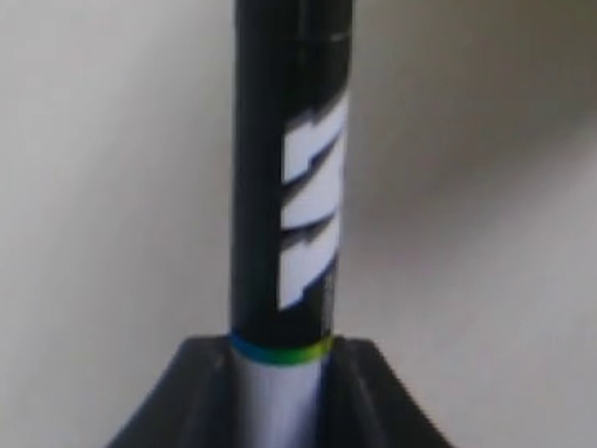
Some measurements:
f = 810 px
Looking through the camera, the marker at 298,154 is about 9.0cm away.
From the viewpoint of this photo, pixel 364,417 is 9.4cm away.
The camera sees pixel 437,68 at a depth of 14.6cm.
